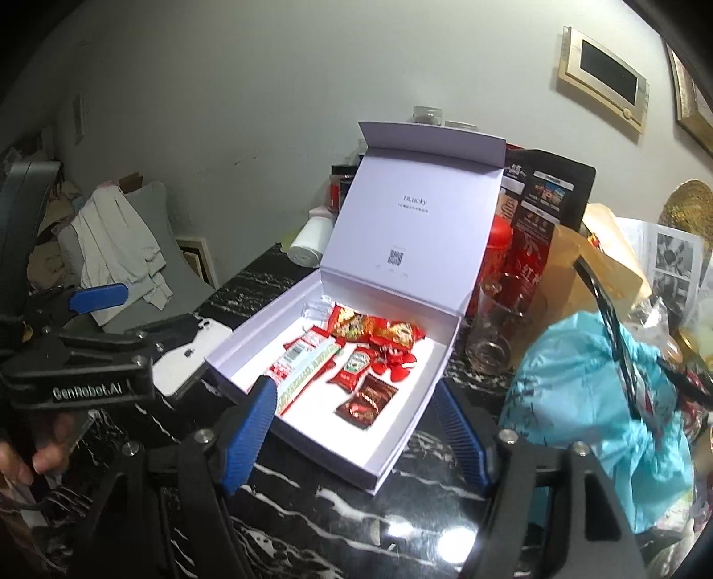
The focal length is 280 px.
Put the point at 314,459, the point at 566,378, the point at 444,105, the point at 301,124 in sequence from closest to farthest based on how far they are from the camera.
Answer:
the point at 566,378 < the point at 314,459 < the point at 444,105 < the point at 301,124

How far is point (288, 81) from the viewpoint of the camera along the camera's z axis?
1.703 ft

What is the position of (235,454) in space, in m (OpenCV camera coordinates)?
(-0.036, 0.044, 0.070)

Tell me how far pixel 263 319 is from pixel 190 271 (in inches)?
30.19

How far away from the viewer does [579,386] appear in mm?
145

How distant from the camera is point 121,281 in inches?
25.91

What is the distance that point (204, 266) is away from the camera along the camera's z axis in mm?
1010

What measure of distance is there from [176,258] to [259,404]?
1008mm

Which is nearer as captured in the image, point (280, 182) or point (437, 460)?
point (437, 460)

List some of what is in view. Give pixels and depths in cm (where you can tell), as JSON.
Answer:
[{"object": "open lilac gift box", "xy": [416, 230], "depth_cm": 36.7}, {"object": "white phone", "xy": [187, 356], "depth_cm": 33.9}, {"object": "glass", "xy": [499, 330]}, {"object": "ketchup sachet", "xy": [354, 365], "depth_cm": 32.9}, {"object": "dark brown sachet", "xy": [366, 401], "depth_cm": 28.6}]

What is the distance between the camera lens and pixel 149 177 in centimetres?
85.6

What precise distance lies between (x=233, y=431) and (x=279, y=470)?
204 millimetres

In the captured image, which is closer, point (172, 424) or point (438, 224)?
point (172, 424)

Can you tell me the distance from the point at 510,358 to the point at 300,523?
29.9cm

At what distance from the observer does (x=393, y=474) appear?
0.765 ft

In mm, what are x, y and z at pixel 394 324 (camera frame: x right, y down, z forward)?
(52, 22, 360)

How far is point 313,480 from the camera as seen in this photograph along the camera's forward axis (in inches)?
8.97

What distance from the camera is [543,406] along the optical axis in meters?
0.158
